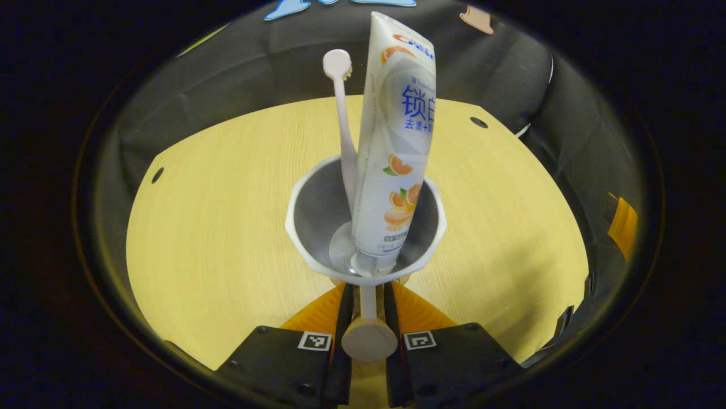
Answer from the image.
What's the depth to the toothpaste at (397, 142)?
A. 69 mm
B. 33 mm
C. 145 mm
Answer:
A
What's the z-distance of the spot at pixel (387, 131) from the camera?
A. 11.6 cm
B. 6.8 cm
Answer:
B
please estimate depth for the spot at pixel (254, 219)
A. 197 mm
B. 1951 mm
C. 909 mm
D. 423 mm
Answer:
A
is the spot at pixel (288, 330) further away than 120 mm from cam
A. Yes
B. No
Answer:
B
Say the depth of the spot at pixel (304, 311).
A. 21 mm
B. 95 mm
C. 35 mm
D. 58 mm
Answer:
B
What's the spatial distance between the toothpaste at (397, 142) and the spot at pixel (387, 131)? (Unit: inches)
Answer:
0.3 in.
